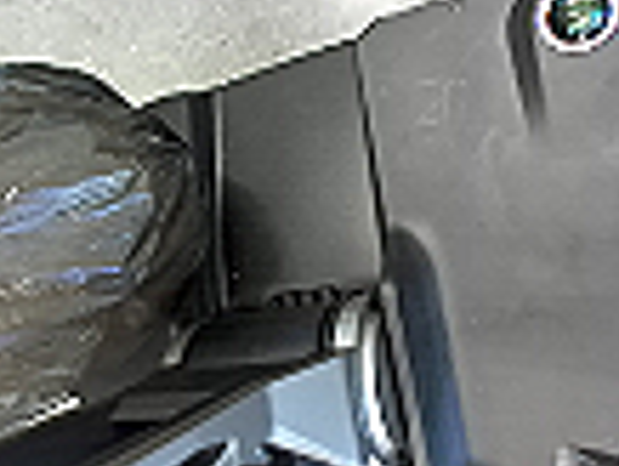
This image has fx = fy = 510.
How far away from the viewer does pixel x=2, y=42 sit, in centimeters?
Roughly 99.9 cm.
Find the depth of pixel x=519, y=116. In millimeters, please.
387 mm, roughly.
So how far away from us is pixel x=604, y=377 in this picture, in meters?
It's roughly 0.351 m from the lens.
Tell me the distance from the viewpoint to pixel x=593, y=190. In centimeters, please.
Maybe 36.4 cm.
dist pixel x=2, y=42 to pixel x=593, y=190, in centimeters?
Roughly 106.9 cm.
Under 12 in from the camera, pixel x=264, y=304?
No
